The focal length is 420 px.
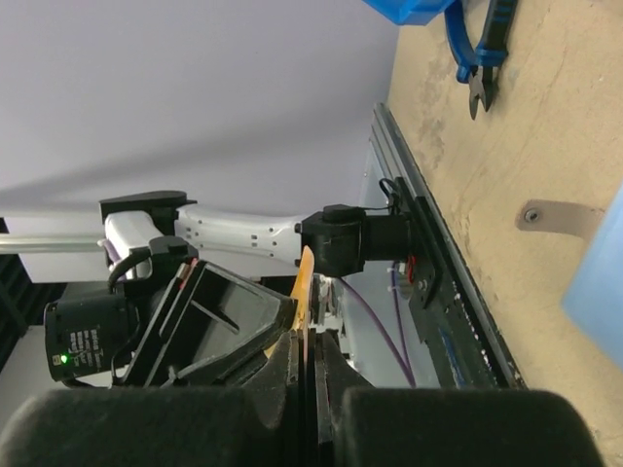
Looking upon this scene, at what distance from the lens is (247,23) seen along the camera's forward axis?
0.65 metres

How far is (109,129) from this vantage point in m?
0.77

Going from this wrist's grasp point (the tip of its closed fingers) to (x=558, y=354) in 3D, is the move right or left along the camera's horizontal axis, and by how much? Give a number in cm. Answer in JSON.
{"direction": "right", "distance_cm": 17.5}

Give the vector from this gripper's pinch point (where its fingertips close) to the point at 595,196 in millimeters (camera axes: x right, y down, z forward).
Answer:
(176, -61, 111)

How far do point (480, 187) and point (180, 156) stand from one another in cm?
59.2

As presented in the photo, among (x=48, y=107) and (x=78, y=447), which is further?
(x=48, y=107)

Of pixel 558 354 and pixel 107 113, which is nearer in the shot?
pixel 558 354

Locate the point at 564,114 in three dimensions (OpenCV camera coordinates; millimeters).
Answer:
(171, -81, 283)

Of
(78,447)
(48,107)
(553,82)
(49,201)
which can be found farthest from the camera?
(49,201)

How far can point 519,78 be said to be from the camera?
33.3 centimetres

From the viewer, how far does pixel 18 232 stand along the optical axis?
3.112ft

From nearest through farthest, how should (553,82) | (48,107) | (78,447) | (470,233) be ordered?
(78,447) < (553,82) < (470,233) < (48,107)

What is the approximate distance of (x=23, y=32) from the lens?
64.7cm

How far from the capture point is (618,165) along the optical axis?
23.8 cm

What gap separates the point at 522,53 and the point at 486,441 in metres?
0.37

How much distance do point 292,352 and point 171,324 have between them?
0.15 meters

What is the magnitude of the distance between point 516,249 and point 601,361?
0.11 meters

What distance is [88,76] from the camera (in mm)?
698

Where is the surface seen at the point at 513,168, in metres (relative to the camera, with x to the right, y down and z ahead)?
(0.165, -0.053, 0.344)

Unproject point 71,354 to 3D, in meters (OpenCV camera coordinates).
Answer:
(-0.163, 0.082, 0.284)

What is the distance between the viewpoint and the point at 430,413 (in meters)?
0.03

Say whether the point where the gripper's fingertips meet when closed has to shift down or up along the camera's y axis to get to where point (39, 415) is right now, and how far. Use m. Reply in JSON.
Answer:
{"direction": "up", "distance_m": 0.024}

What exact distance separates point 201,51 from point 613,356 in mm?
664

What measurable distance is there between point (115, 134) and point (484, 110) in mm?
652

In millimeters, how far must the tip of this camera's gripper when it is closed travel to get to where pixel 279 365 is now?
48

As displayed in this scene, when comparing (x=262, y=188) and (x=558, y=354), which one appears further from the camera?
(x=262, y=188)

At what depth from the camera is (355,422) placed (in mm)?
42
